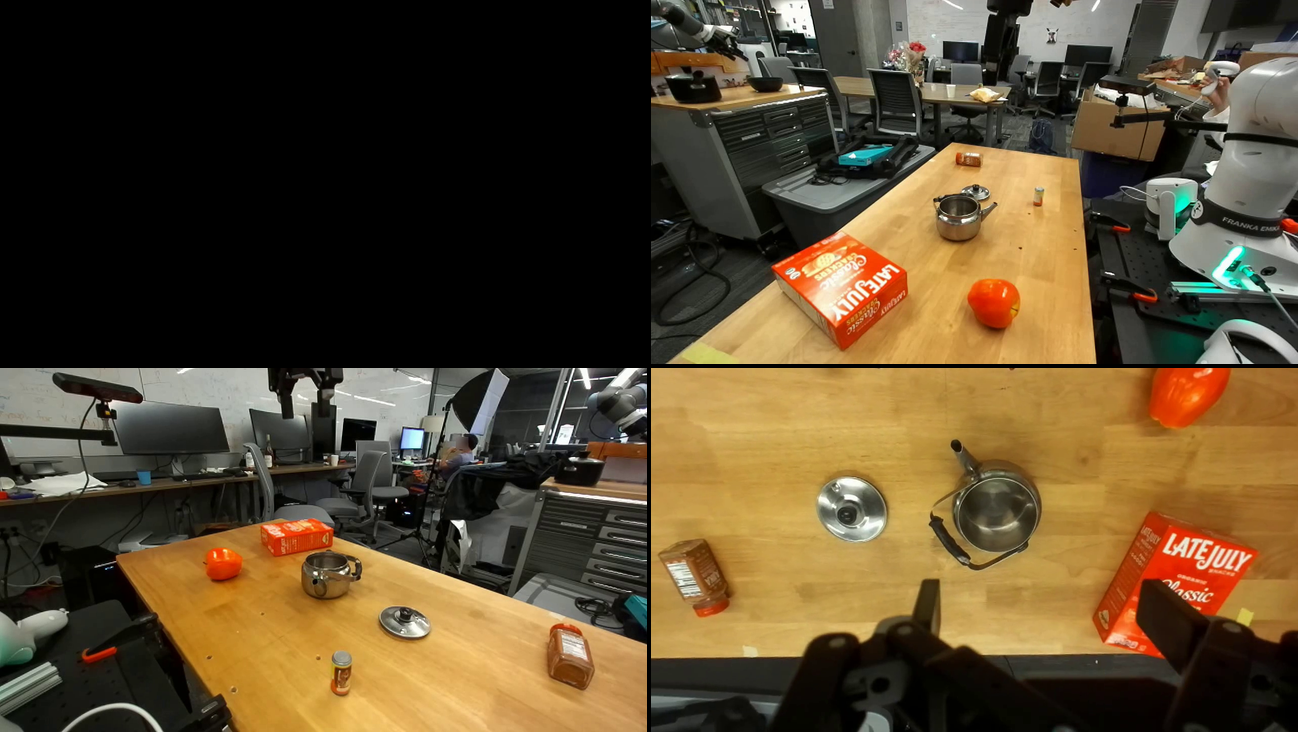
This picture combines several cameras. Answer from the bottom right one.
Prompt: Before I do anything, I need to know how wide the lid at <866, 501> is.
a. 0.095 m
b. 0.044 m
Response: a

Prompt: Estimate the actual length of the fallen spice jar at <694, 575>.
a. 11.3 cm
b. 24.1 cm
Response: a

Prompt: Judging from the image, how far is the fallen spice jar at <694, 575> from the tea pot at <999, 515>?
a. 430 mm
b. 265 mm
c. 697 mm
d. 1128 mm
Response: a

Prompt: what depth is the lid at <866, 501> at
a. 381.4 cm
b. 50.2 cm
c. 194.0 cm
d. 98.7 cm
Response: b

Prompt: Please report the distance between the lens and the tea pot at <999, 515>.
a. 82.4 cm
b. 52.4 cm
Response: b

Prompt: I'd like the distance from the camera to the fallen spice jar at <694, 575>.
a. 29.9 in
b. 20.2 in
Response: b

